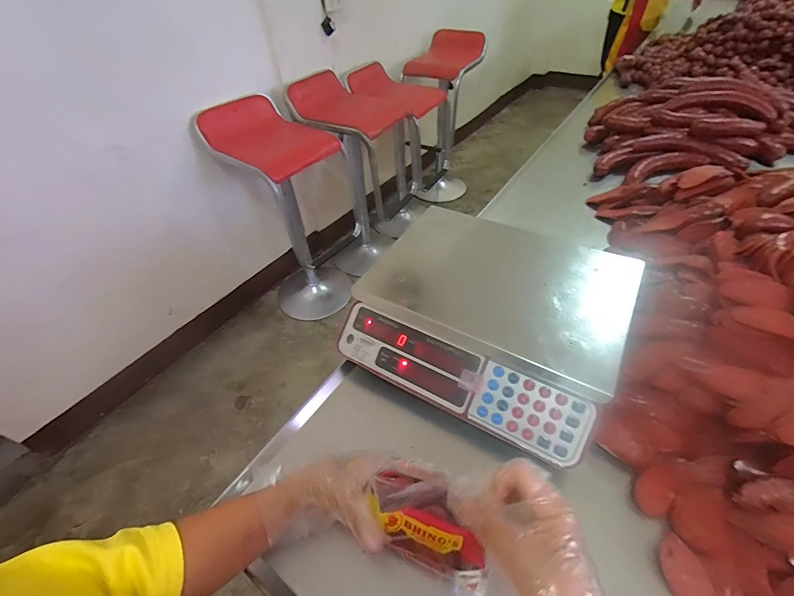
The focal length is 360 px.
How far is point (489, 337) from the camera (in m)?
0.478
